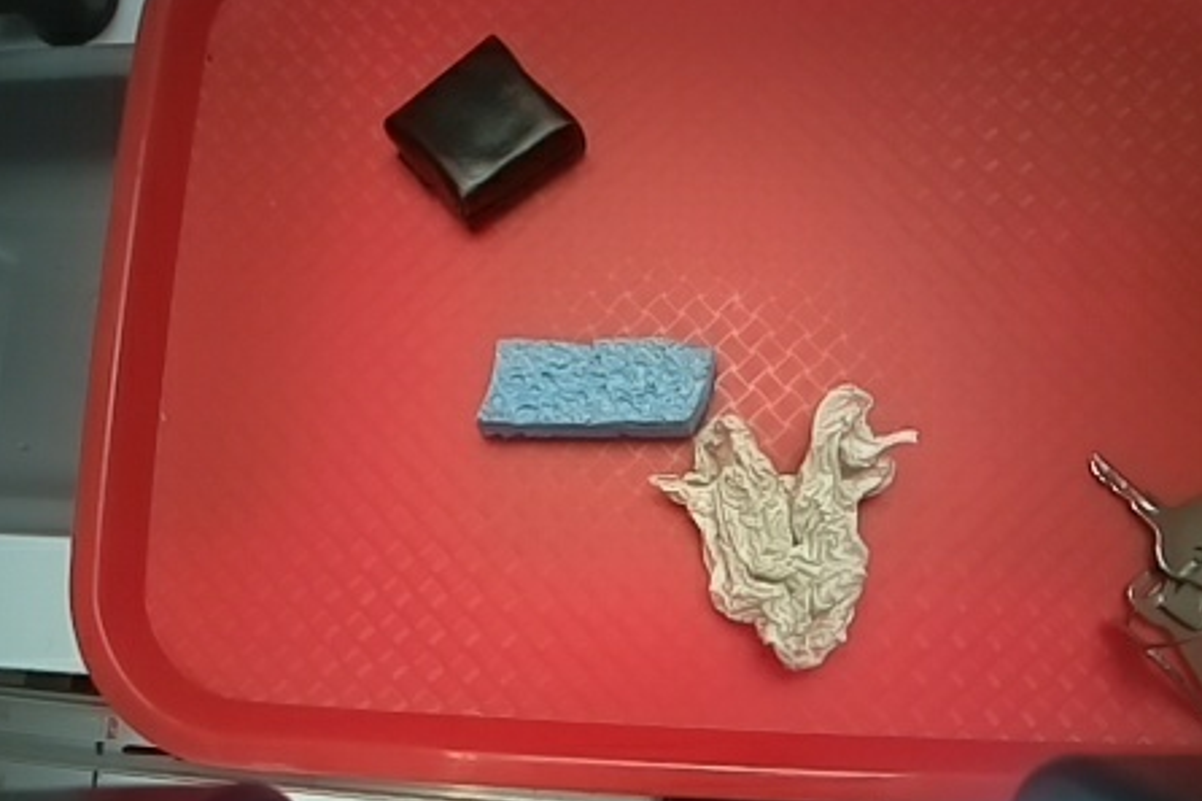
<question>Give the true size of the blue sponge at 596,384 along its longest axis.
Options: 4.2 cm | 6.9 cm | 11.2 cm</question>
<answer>6.9 cm</answer>
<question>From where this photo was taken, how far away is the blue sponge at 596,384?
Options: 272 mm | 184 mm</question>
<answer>272 mm</answer>
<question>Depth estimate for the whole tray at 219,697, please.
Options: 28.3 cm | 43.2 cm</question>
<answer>28.3 cm</answer>
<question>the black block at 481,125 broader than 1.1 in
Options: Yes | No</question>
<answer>Yes</answer>
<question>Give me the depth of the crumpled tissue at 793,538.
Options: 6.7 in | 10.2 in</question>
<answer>10.2 in</answer>
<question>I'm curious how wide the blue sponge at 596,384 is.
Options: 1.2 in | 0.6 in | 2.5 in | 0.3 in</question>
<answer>1.2 in</answer>
